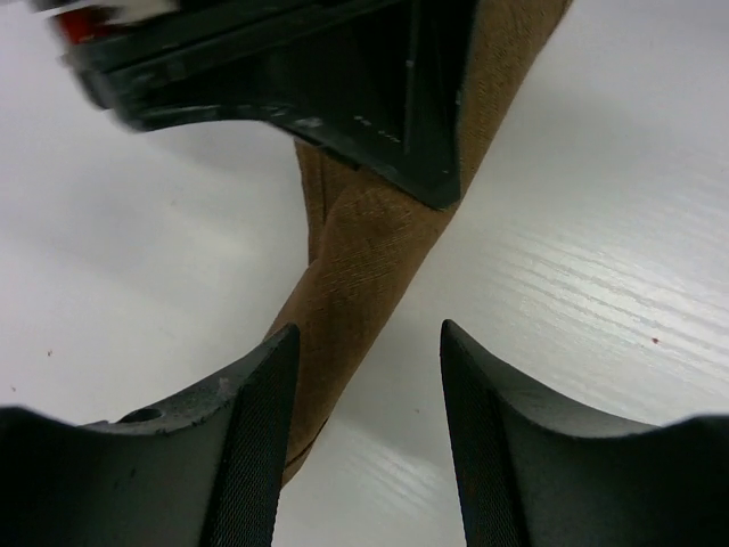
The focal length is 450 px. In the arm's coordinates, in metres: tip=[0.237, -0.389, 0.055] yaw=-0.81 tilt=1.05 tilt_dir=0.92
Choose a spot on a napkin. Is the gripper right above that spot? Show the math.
Napkin: at (365, 262)
Where the gripper would land: (396, 333)
Gap right in the image: about -0.004 m
Gap up in the image: about 0.026 m
Image right, in the arm's axes = (cos(yaw), sin(yaw)) = (cos(-0.81), sin(-0.81)) = (0.689, -0.724)
Image up, in the arm's axes = (-sin(yaw), cos(yaw)) = (0.724, 0.689)
Move = gap right * image right + gap up * image up = -0.004 * (0.689, -0.724) + 0.026 * (0.724, 0.689) = (0.016, 0.021) m
New position = tip + move = (0.237, -0.389) + (0.016, 0.021) = (0.253, -0.368) m
Length of the move = sqrt(0.016^2 + 0.021^2) = 0.026 m
Lined up (within 0.02 m)? 0.026 >= 0.02, so no
